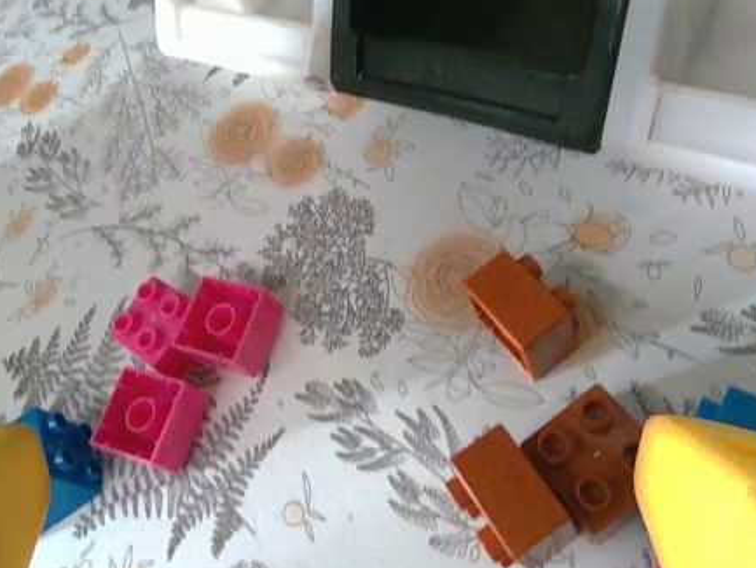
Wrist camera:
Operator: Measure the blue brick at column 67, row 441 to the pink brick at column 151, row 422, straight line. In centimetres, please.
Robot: 4.0 cm.
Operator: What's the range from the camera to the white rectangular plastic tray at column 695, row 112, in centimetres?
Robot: 21.8 cm.
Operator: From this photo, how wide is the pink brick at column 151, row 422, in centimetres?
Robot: 3.7 cm.
